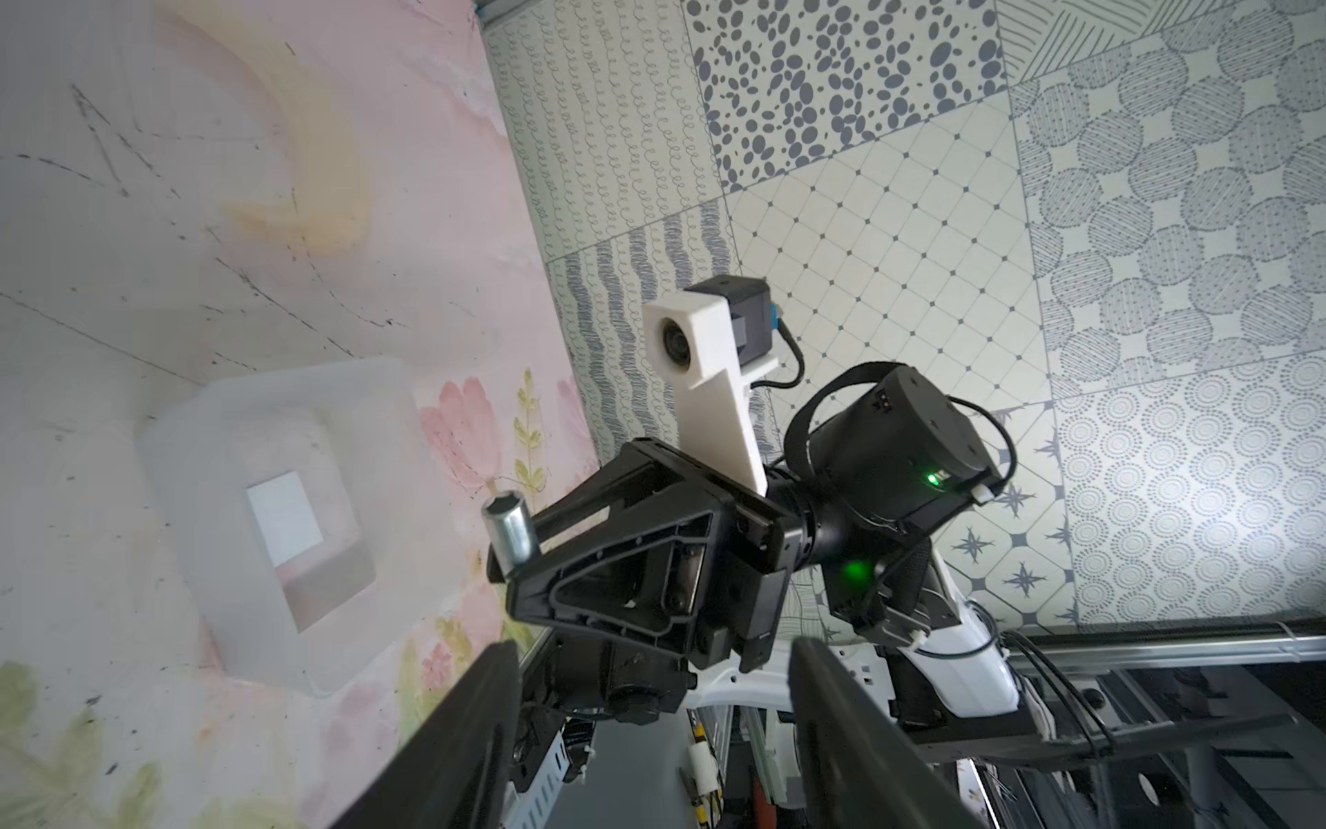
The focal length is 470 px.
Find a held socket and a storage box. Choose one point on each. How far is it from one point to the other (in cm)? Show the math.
Held socket: pixel (511, 530), depth ≈ 15.5 cm
Storage box: pixel (208, 546), depth ≈ 21.9 cm
Offset in the image plane ≈ 16.5 cm
Depth offset = 21.9 − 15.5 = 6.4 cm
Straight-line distance = √(offset in the image plane² + depth offset²) = √(16.5² + 6.4²) = 17.7 cm
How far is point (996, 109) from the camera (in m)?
0.547
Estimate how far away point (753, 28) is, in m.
0.602
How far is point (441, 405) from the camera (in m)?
0.424
